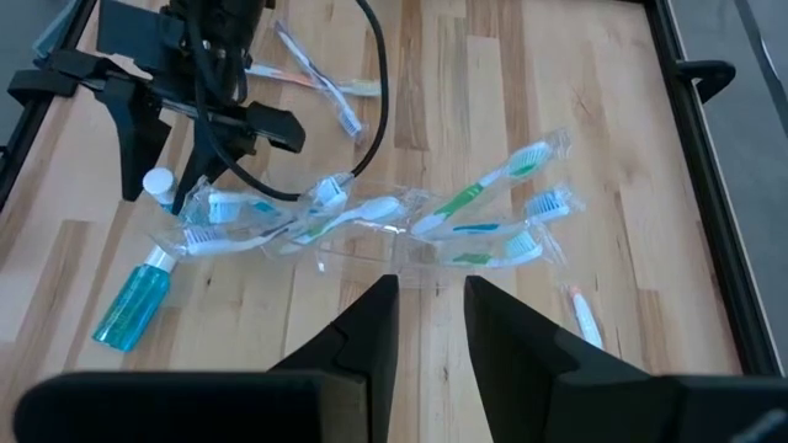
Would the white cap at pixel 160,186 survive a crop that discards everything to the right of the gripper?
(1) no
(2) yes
2
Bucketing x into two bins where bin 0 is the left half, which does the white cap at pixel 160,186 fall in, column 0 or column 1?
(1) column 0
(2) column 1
1
